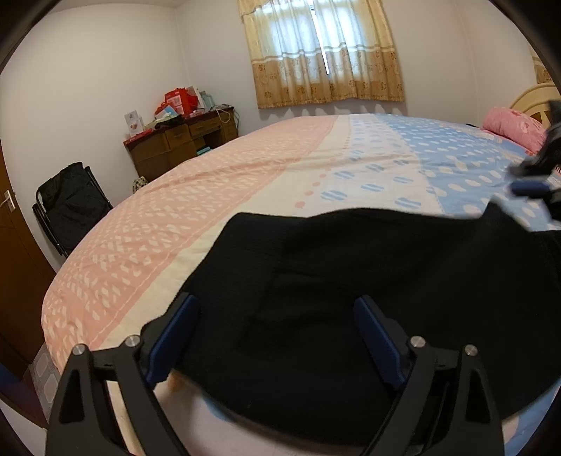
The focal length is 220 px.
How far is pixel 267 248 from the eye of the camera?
12.8 cm

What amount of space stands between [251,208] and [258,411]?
188 mm

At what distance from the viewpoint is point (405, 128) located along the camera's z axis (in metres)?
0.576

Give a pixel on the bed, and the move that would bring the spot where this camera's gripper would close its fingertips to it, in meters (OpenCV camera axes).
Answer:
[245,196], offset (-0.034, -0.085, 0.121)

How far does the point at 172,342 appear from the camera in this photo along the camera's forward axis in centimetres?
7.2

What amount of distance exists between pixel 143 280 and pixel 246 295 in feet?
0.315

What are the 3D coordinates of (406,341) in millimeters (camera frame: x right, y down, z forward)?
(49, 38, 62)

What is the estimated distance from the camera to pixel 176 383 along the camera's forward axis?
0.272 ft

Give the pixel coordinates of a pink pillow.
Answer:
[511, 126]

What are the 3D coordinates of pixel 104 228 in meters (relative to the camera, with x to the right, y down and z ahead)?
(-0.271, -0.018, 0.265)

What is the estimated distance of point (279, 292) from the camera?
0.353 ft

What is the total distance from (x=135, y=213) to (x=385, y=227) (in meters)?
0.318

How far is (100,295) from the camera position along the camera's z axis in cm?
13.5

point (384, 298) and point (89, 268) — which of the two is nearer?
point (384, 298)

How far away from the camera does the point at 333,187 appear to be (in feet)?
0.814

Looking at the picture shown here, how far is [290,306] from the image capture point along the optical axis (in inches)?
4.00

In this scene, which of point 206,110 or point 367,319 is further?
point 206,110

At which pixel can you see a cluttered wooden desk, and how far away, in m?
[183, 140], 1.537 m

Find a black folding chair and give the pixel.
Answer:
[70, 202]

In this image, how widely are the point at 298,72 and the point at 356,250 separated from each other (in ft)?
7.404

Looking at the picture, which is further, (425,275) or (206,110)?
(206,110)
